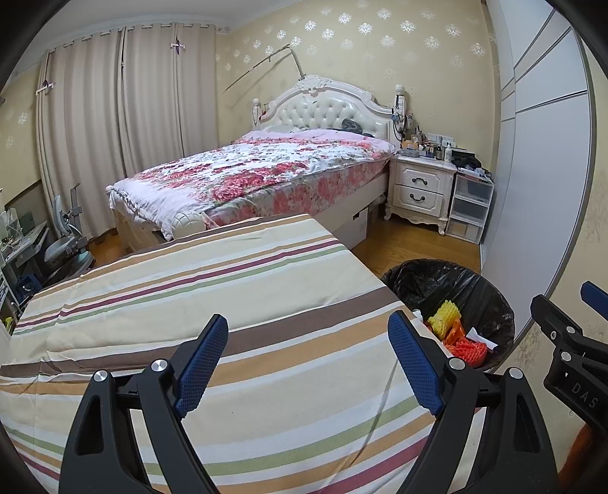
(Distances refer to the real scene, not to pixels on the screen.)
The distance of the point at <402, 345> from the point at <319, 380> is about 12.2 cm.
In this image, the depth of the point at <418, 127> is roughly 173.0 cm.
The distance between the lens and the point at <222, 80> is 251.1 cm.
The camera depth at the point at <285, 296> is 28.4 cm.
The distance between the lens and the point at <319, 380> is 18.9 cm.
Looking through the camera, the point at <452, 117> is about 149.8 cm away.
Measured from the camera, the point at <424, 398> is 6.6 cm away.
